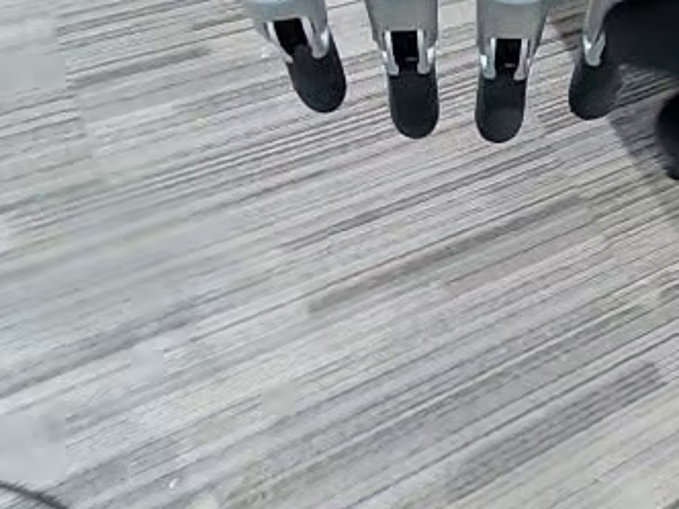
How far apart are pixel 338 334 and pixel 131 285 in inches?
7.26

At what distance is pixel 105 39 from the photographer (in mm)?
705

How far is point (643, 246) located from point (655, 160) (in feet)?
0.39

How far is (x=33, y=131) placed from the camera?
66.5cm

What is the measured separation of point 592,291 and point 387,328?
217mm

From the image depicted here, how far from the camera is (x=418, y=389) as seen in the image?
58.8 centimetres

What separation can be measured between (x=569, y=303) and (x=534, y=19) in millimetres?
532

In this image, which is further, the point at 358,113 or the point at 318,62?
the point at 358,113

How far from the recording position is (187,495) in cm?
55.5

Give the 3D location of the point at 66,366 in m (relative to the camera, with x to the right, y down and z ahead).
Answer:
(-0.217, 0.091, 0.586)

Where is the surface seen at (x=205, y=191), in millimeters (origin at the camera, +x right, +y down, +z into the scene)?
(-125, -61, 649)

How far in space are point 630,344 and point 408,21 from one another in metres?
0.56

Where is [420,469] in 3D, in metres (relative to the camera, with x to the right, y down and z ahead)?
(0.072, 0.189, 0.564)

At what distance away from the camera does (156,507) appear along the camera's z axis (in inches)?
21.70

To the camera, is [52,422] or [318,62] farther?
[52,422]

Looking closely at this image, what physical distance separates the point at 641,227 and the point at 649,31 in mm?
667

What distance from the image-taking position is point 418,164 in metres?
0.67

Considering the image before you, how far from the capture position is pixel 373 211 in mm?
649

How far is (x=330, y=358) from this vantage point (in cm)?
59.5

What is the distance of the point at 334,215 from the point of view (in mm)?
645

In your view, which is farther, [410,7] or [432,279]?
[432,279]
